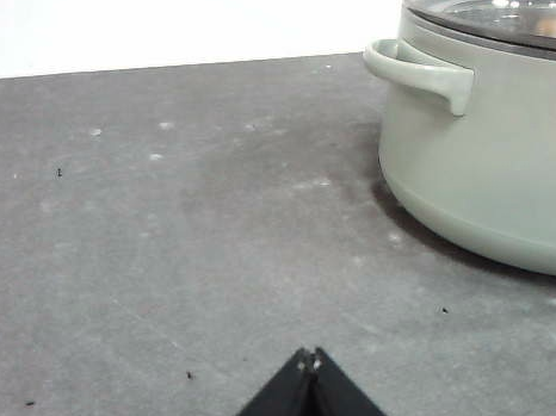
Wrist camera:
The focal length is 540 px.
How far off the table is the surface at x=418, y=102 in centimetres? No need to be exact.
9 cm
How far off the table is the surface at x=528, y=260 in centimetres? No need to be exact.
2 cm
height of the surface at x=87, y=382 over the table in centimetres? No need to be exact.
0 cm
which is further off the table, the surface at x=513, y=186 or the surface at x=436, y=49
the surface at x=436, y=49
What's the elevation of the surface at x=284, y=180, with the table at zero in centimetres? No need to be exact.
0 cm
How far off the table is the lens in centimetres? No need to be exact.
20 cm
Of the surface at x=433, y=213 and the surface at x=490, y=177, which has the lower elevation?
the surface at x=433, y=213
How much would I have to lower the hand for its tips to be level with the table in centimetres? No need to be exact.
10 cm
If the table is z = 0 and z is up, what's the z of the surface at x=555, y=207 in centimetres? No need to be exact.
6 cm
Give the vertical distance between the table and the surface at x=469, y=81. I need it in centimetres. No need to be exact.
12 cm
